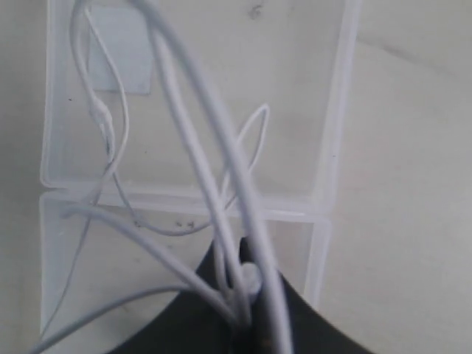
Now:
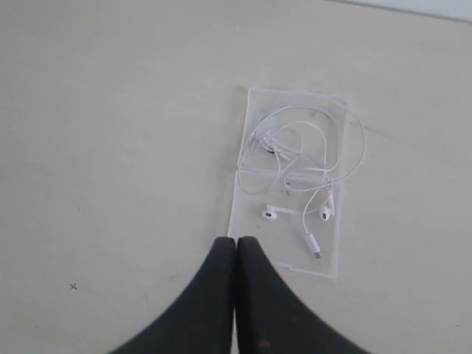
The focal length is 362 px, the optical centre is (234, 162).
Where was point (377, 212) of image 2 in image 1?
[391, 262]
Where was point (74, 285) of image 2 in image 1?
out of view
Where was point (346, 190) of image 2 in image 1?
[323, 214]
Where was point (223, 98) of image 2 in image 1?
out of view
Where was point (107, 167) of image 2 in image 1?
out of view
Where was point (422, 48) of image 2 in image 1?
out of view
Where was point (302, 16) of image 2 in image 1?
out of view
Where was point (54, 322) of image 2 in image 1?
out of view
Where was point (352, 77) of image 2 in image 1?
out of view
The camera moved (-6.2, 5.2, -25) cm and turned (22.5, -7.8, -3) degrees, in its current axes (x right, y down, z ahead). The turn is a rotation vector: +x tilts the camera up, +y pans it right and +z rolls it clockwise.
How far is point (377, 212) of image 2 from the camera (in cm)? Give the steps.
In image 1: (391, 262)
Lens distortion: small
With the camera's turn undone = (391, 262) rotated by (-22.5, 7.8, 3) degrees = (490, 476)
Parallax in y = 476 - 212 = 264 px
Pixels from centre = 476 - 162 = 314 px
Depth = (focal length * move down - pixels from centre * move ahead) / parallax = (362 * 5.2 - 314 * (-25)) / 264 = (1882.4 - (-7850)) / 264 = 9732.4 / 264 = 36.9 cm
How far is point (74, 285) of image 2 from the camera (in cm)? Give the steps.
In image 1: out of view, so can't triangulate
Estimated depth ~ 39.6 cm
